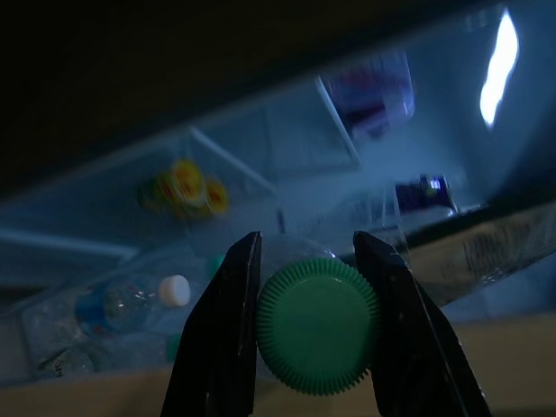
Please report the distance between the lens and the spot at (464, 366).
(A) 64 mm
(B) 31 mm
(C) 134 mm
A
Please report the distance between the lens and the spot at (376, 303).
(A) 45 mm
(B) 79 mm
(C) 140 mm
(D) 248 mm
B
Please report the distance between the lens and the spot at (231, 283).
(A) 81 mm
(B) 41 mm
A
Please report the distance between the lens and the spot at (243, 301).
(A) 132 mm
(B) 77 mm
B
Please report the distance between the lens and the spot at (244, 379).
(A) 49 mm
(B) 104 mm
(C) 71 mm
C
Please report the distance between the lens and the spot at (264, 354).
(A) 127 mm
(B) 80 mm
B
